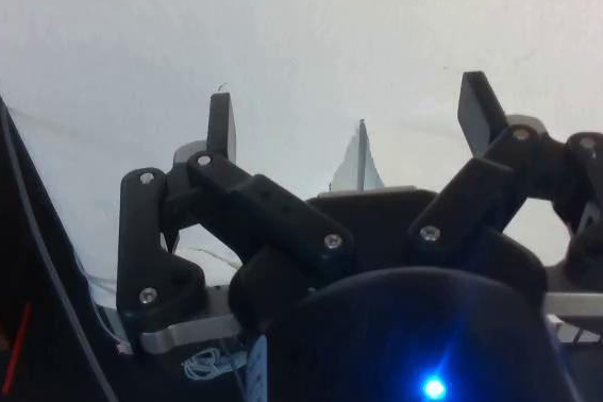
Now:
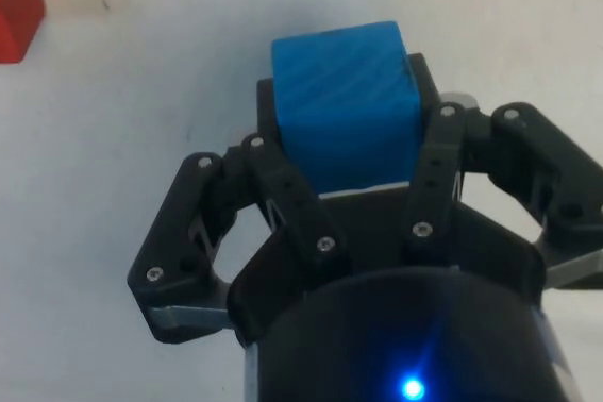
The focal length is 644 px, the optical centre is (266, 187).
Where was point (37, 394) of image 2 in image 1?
[101, 154]
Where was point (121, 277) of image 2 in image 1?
[201, 53]
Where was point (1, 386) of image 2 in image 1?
[75, 142]
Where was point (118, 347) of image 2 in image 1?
[177, 118]
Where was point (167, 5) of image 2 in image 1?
out of view
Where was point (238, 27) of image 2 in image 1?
out of view
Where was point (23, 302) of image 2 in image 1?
[122, 64]
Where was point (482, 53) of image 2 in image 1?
out of view
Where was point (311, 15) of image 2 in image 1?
out of view
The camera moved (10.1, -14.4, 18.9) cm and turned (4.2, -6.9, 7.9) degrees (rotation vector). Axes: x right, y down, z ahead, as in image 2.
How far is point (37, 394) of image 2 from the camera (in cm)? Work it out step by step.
Same point in image 1: (101, 154)
Lens distortion: small
Without the rotation = (101, 154) rotated by (-4.2, 6.9, -7.9) degrees = (182, 219)
Shift in y = 219 − 394 = -175 px
Pixels from centre = 219 − 187 = 32 px
Depth = (focal length × move down − pixels from centre × move ahead) / shift = (644 × (-14.4) − 32 × 18.9) / (-175) = (-9273.6 − 604.8) / (-175) = -9878.4 / (-175) = 56.4 cm
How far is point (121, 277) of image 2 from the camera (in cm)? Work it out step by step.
Same point in image 1: (201, 53)
Lens distortion: small
Without the rotation = (201, 53) rotated by (-4.2, 6.9, -7.9) degrees = (265, 107)
Shift in y = 107 − 277 = -170 px
Pixels from centre = 107 − 187 = -80 px
Depth = (focal length × move down − pixels from centre × move ahead) / shift = (644 × (-14.4) − (-80) × 18.9) / (-170) = (-9273.6 − (-1512)) / (-170) = -7761.6 / (-170) = 45.7 cm
